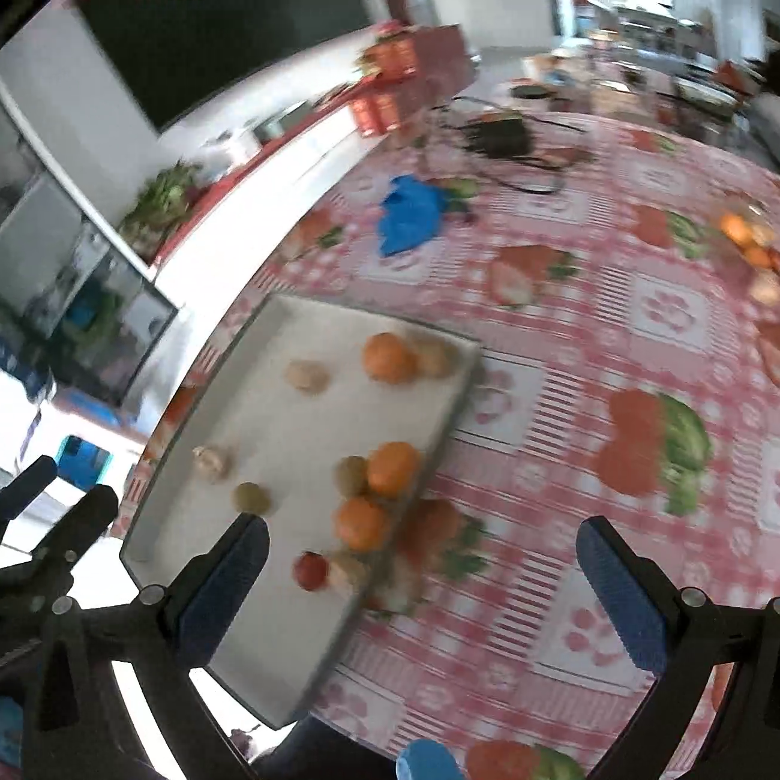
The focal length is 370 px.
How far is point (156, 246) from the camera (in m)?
1.204
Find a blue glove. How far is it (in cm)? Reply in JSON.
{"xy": [414, 207], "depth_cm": 35.8}
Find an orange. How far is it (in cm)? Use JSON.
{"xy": [394, 461], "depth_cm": 22.5}
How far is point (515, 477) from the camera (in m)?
0.233
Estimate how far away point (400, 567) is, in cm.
22.4
